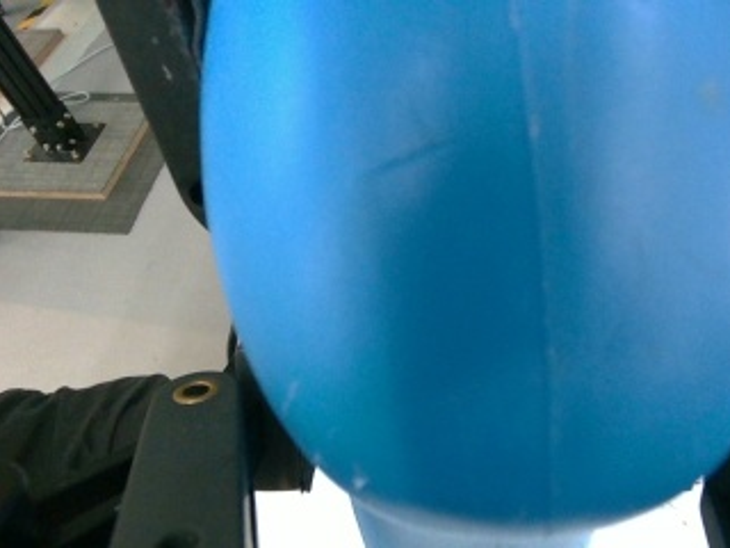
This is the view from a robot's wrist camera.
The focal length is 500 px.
Q: Length of the straight line joining the surface at [62, 213] and the surface at [49, 42]?
A: About 3.1 feet
Q: Find the distance between the surface at [122, 309] and the surface at [65, 318].
A: About 0.4 feet
Q: What's the camera's distance to the surface at [101, 268]?
A: About 4.3 feet
Q: is the surface at [49, 42] more distant from the lens than the surface at [1, 67]
A: Yes
Q: In this image, is the surface at [53, 202] over 10 feet away from the camera?
A: No
